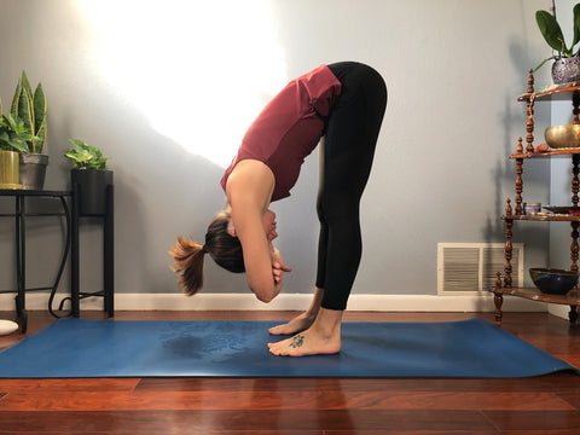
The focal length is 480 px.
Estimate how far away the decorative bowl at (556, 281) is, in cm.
208.8
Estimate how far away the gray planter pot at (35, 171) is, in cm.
205.5
